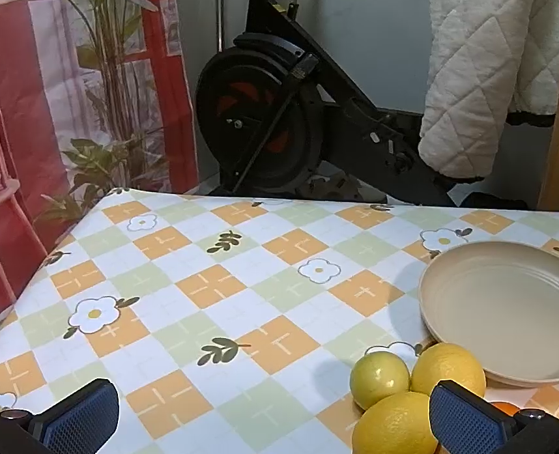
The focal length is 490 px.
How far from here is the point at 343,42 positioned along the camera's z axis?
1.490m

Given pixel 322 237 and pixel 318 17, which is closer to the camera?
pixel 322 237

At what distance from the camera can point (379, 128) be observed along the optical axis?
103.9 centimetres

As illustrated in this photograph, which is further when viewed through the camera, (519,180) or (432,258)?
(519,180)

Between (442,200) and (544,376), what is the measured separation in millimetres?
930

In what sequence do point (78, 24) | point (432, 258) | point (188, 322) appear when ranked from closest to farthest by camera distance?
point (188, 322) < point (432, 258) < point (78, 24)

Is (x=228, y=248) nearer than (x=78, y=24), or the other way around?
(x=228, y=248)

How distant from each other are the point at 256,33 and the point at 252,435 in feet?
3.955

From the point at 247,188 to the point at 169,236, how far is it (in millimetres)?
1033

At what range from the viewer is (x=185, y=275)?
519 mm

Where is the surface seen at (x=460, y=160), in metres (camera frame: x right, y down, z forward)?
(0.362, -0.138, 0.926)

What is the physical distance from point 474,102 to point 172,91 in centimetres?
71.5

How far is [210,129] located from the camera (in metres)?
1.574

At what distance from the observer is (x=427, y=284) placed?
45.1 centimetres

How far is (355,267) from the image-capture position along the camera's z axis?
20.34 inches

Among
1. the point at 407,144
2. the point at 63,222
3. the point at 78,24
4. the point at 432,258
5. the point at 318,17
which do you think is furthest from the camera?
the point at 318,17

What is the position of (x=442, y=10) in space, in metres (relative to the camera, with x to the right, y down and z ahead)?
(0.328, -0.444, 0.882)

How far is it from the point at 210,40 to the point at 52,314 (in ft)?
4.524

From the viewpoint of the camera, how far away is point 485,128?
2.877 ft

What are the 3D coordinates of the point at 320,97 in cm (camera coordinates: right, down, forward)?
(11.6, -36.6, 134.0)

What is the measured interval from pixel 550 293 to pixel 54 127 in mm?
940

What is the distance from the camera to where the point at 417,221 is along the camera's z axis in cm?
59.1

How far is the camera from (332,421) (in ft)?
1.158
